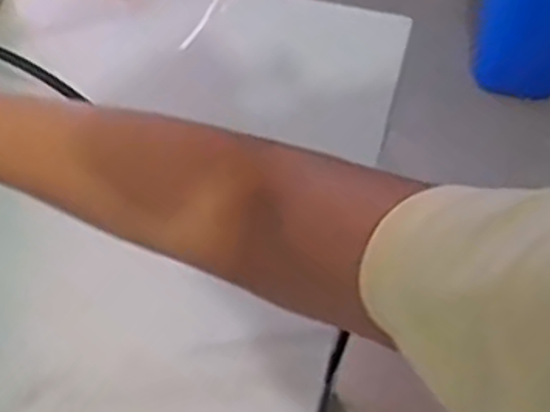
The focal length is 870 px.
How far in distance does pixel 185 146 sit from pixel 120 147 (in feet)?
0.101

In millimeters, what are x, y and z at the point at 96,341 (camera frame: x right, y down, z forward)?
(-121, 92, 584)

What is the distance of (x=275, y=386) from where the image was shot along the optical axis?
1.919 ft

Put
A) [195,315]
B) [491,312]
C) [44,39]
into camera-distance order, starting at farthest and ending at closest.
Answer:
1. [44,39]
2. [195,315]
3. [491,312]

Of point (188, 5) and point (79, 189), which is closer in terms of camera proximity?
point (79, 189)

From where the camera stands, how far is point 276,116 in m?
0.740

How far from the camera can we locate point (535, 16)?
1740mm

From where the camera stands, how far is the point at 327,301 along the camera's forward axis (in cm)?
38.4

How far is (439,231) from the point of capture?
315 mm

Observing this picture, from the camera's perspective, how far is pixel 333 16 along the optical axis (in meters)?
0.750

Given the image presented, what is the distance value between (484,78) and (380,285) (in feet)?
5.415

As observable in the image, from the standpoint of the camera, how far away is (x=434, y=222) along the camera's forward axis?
0.320 meters

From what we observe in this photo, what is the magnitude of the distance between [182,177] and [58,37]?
15.28 inches

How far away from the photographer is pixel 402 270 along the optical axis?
30.9cm

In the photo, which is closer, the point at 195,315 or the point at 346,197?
the point at 346,197

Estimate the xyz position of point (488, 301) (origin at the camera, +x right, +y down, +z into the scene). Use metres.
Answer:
(0.065, 0.029, 0.276)

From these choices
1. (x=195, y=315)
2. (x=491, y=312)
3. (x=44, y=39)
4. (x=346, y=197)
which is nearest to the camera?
(x=491, y=312)

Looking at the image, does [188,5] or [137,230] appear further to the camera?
[188,5]

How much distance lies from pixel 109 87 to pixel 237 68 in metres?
0.116

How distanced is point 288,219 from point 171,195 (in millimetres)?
57

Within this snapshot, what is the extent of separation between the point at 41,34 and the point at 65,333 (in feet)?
0.932

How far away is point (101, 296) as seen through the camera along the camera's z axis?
0.601 meters

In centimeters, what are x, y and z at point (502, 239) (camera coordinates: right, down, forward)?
(7.4, 1.1, 29.2)
